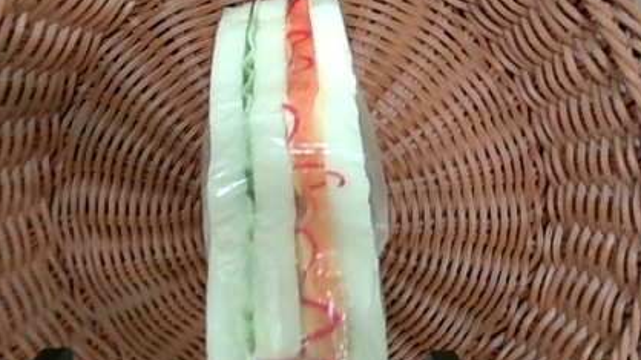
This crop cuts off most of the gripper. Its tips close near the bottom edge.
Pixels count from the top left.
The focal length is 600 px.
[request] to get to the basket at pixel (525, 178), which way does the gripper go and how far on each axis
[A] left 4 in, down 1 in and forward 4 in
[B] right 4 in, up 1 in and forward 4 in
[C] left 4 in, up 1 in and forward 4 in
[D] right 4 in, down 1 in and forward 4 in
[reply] [B] right 4 in, up 1 in and forward 4 in
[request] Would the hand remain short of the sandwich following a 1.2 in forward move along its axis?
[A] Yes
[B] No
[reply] [B] No
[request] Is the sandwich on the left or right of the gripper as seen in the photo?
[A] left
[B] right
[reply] [B] right
